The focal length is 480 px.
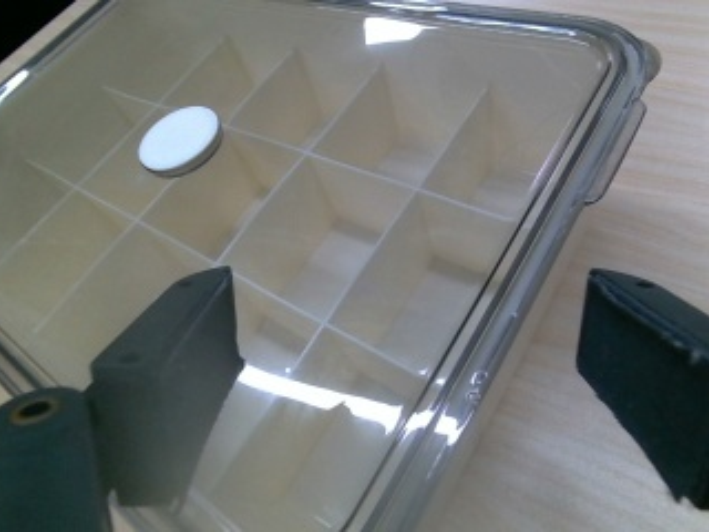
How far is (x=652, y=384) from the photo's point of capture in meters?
0.07

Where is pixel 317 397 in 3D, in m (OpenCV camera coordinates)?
(-0.014, 0.049, 0.181)

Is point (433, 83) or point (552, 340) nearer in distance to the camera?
point (552, 340)

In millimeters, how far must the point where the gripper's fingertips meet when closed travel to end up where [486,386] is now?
29

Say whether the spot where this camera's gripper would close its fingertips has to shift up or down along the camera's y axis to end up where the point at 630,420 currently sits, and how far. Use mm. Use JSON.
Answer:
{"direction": "down", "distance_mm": 20}

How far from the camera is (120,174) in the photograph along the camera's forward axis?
0.26m

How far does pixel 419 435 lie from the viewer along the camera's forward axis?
105mm

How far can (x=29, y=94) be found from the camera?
269 mm

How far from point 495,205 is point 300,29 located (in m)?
0.14

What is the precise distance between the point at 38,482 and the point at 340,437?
0.501 ft

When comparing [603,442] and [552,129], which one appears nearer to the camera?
[603,442]

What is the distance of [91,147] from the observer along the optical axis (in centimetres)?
29.7

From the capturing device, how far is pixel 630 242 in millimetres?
201

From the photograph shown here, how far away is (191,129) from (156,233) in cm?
5.1

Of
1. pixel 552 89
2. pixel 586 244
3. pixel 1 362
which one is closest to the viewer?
pixel 1 362

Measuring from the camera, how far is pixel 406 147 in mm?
255

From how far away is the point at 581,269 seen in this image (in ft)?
0.66

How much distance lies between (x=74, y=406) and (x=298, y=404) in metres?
0.11

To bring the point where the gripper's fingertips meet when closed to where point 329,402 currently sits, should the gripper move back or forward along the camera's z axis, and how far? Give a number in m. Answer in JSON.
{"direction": "forward", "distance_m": 0.077}

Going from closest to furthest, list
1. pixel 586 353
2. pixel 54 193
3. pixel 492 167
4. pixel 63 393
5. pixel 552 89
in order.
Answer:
pixel 63 393
pixel 586 353
pixel 552 89
pixel 492 167
pixel 54 193

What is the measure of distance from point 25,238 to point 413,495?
0.777 ft

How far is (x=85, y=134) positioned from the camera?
0.965ft

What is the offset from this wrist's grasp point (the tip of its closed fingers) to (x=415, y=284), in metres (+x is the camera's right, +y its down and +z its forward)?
(0.016, 0.002, 0.100)

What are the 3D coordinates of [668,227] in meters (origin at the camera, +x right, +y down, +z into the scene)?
(0.133, -0.016, 0.200)

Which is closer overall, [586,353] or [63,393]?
[63,393]

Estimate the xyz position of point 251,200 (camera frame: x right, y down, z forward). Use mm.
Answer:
(-56, -35, 263)

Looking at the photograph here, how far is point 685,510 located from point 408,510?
109mm
